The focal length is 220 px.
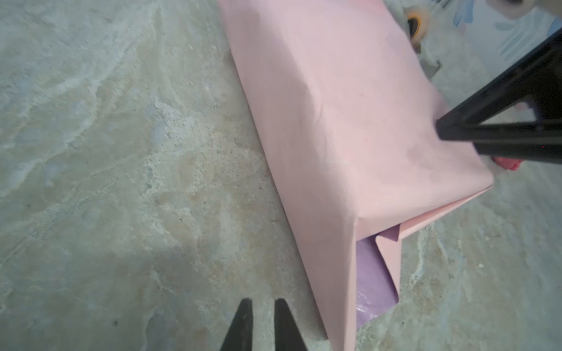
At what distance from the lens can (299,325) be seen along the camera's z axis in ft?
0.484

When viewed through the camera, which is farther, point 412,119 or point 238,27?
point 238,27

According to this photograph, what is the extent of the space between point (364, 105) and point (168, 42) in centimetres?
18.3

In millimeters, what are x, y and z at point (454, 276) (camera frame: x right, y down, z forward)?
(169, 93, 226)

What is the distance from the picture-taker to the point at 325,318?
13.7 cm

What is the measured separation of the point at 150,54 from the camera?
186 millimetres

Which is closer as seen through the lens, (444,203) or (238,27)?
(444,203)

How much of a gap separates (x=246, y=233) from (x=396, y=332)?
0.139 meters

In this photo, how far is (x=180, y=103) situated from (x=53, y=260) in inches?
4.98

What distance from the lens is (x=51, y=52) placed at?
154 mm

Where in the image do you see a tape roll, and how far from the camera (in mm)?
(416, 20), 314 mm

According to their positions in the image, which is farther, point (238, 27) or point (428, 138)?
point (238, 27)

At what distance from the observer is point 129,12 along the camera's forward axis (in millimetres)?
197

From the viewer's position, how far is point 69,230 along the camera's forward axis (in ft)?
0.383

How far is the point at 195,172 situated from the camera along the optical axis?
0.159 metres

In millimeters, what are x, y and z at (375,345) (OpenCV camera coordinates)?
(69, 118, 163)

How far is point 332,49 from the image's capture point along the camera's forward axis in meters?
0.143
